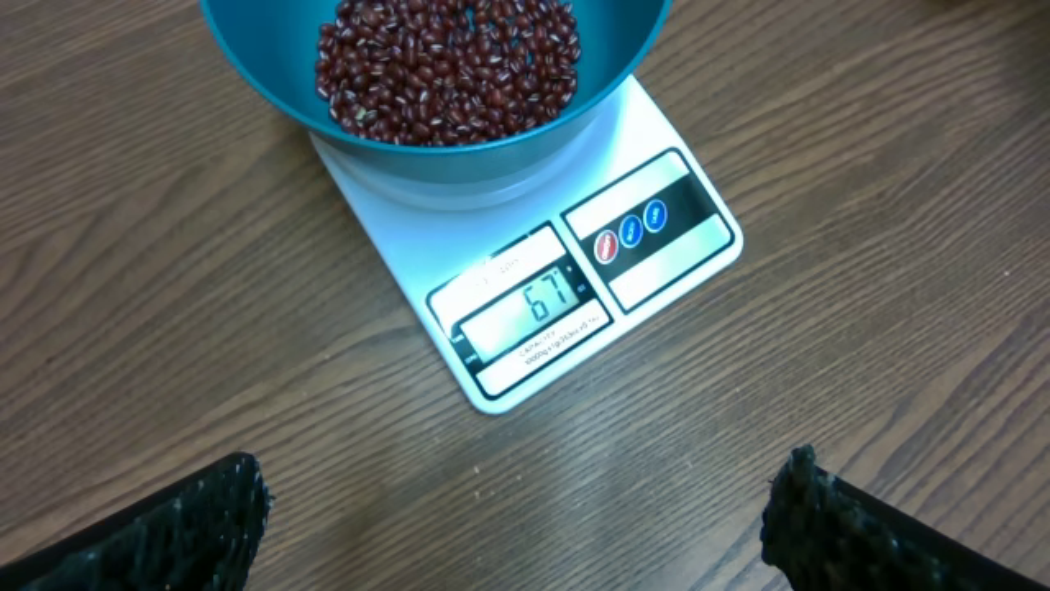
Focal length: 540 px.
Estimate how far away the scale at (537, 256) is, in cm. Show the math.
True size ≈ 15.0 cm
Opposite edges: (397, 282), (663, 116)
Size in pixels = √((663 - 397)² + (282 - 116)²) = 314 px
Depth = focal length · true size / size in pixels = 540 · 15.0 / 314 = 25.8 cm
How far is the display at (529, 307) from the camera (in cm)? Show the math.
True size ≈ 5.0 cm
Opposite edges: (472, 344), (566, 284)
Size in pixels = √((566 - 472)² + (344 - 284)²) = 112 px
Depth = focal length · true size / size in pixels = 540 · 5.0 / 112 = 24.1 cm
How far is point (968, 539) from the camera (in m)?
0.24
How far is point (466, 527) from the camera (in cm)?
23.5
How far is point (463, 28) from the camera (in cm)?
23.3
